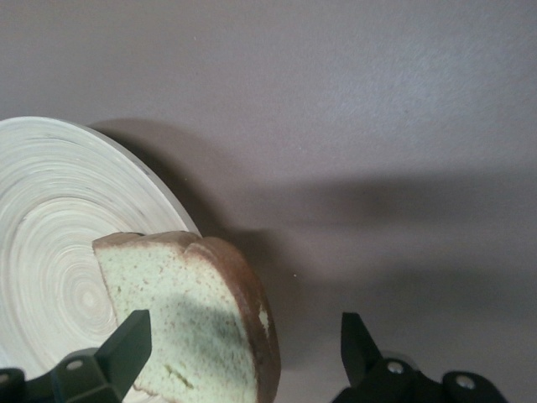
Input: If an object sitting exactly at the photo's centre swapped places with the plate at pixel (73, 188), which way would that object move, right or left?
Output: left
Input: To set a cup down right next to the plate at pixel (73, 188), which side of the image should it go on, left or right?
Output: left
